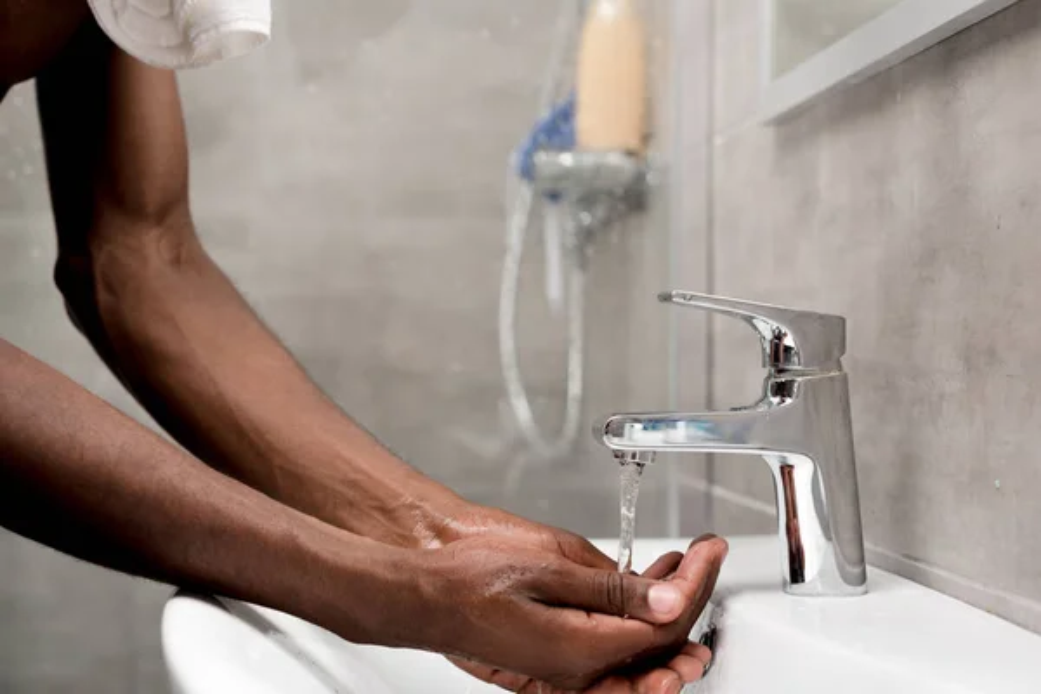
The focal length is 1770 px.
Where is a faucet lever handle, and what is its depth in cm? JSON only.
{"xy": [778, 330], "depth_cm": 88.9}
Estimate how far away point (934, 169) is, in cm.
92.0
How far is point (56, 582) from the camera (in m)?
1.304
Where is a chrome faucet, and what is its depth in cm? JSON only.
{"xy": [783, 441], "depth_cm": 88.7}
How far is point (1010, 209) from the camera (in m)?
0.850
